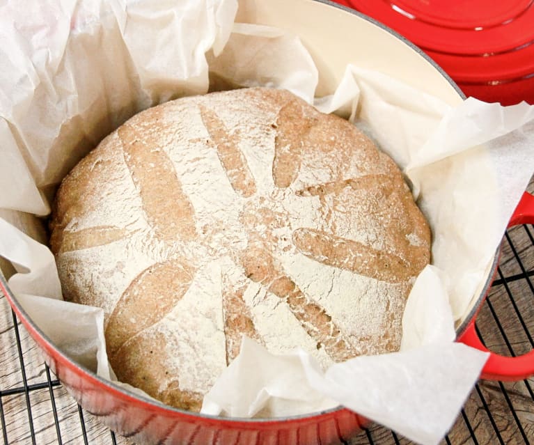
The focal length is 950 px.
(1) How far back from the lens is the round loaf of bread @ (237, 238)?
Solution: ~20.0 inches
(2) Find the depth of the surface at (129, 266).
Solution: ~20.0 inches
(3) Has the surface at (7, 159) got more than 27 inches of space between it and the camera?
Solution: nope
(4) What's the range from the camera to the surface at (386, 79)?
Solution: ~22.6 inches
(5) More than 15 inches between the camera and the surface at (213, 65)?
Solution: yep
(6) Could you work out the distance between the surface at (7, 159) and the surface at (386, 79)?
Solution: ~9.0 inches
